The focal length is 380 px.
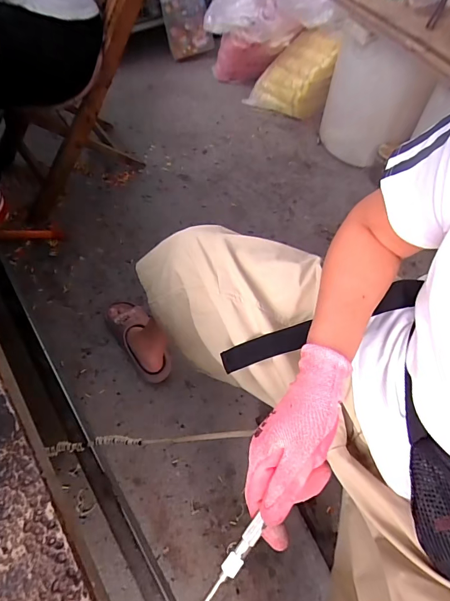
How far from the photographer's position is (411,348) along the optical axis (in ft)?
1.260

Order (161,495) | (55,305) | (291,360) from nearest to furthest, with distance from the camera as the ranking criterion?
1. (291,360)
2. (161,495)
3. (55,305)

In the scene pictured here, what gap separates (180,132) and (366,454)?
120.6 cm

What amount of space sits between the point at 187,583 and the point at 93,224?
0.950 metres

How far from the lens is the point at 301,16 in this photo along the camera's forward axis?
121.2 cm

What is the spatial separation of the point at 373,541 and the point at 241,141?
124.0 cm

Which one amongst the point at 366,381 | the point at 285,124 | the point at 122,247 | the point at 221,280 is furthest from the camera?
the point at 285,124

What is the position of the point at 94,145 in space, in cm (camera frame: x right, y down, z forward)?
(-37.2, -44.4, 107.6)

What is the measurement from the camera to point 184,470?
843 millimetres

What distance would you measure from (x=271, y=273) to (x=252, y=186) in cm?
79.1

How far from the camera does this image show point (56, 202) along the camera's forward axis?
1.178 metres

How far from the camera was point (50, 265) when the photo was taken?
3.535 ft

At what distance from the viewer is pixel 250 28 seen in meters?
1.229

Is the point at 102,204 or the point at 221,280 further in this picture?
the point at 102,204

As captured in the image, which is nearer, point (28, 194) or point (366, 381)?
point (366, 381)

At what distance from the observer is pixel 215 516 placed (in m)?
0.801

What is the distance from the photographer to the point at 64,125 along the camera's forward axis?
98.7cm

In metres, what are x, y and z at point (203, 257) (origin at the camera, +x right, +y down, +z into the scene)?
(-0.033, -0.066, 0.580)

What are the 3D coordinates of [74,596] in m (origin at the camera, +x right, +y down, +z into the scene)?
(-0.118, 0.232, 0.295)

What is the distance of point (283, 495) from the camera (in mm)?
285

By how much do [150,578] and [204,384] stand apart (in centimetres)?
41.8

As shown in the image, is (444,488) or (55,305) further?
(55,305)

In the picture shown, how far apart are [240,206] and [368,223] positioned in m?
0.864
